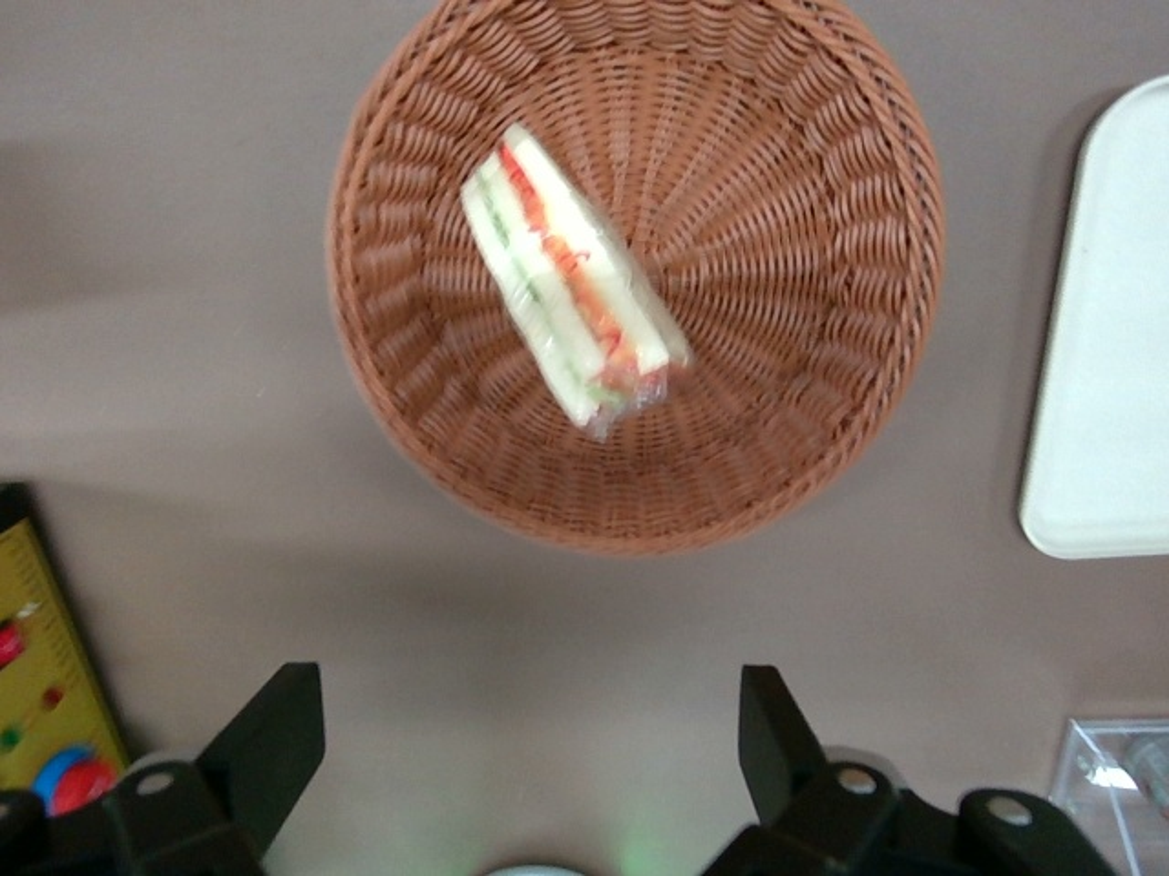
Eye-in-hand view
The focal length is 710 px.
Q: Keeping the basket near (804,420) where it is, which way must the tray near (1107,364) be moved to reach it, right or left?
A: Left.
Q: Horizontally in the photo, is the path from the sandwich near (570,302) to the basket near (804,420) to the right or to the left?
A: Right.
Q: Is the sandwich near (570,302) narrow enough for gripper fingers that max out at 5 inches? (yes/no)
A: Yes.
